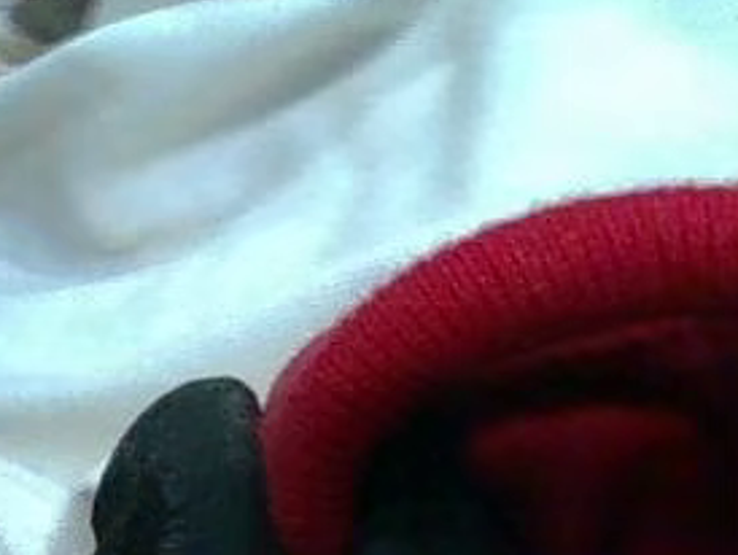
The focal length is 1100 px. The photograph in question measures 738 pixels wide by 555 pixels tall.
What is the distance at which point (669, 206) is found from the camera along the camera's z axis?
65 mm

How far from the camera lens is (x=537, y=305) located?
6.4 centimetres

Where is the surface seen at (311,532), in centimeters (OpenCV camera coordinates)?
(-0.4, 1.6, 6.6)

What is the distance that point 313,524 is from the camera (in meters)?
0.066

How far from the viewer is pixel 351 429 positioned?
66 mm

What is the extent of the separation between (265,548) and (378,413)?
11mm

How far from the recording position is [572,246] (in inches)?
2.51

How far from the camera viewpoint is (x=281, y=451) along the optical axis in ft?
0.221

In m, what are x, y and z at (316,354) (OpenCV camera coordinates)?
(-0.003, 0.005, 0.068)

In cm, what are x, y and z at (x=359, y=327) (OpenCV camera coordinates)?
(-0.1, 0.3, 6.7)

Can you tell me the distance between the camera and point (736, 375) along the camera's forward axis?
0.074 meters

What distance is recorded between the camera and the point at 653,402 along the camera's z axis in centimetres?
7.9

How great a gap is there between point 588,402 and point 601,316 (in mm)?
15

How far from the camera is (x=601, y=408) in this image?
7.9cm
